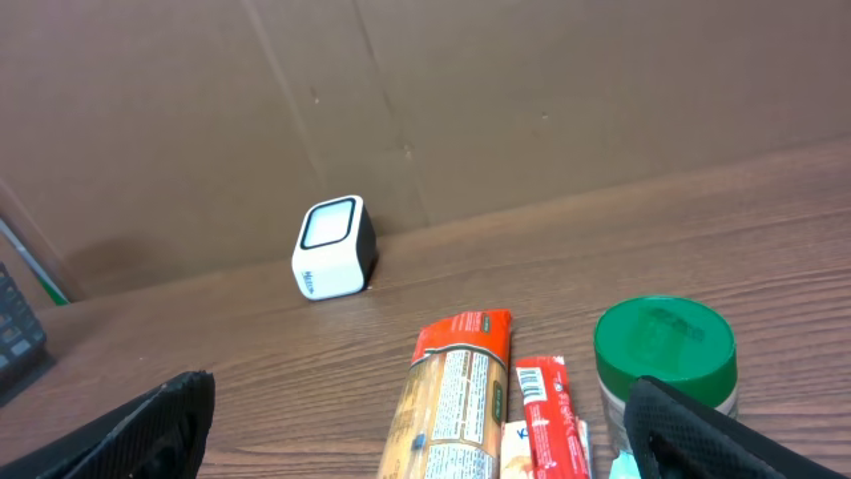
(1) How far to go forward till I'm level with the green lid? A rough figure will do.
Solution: Looks like 0.11 m.
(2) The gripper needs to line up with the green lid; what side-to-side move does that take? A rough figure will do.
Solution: Estimate: 0.12 m to the right.
